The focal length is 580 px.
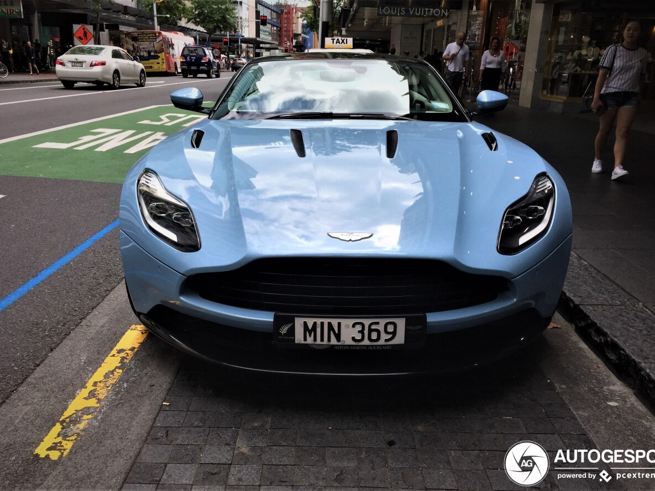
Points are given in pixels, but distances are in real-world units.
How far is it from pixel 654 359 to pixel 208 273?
6.42 feet

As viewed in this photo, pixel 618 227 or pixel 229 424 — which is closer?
pixel 229 424

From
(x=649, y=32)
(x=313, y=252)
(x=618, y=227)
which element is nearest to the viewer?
(x=313, y=252)

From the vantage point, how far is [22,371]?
2.59 meters

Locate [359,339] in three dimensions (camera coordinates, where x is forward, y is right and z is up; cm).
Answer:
(210, 12, -34)

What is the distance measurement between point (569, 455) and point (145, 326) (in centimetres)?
174

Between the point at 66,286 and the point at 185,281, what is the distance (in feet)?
5.67

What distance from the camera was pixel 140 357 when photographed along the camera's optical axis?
108 inches

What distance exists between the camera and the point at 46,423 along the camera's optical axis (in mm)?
2229

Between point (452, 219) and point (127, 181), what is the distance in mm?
1461

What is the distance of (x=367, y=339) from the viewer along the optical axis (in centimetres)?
210

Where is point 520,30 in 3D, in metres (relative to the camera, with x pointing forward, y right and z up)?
(17.78, 5.92, 6.59)

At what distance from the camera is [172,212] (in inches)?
91.6

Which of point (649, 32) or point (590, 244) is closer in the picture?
point (590, 244)

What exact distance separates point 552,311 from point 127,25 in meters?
52.5

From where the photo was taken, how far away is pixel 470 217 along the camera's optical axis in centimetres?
225

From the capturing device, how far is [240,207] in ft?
7.49

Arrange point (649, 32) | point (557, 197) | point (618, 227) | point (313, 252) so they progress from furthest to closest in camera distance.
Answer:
point (649, 32), point (618, 227), point (557, 197), point (313, 252)

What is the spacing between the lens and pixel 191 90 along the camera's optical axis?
4067 mm

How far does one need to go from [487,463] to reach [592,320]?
126cm

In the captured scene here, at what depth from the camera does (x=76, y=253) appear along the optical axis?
13.5 feet

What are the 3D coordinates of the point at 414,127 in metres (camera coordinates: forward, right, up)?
(3.11, 0.47, 0.63)
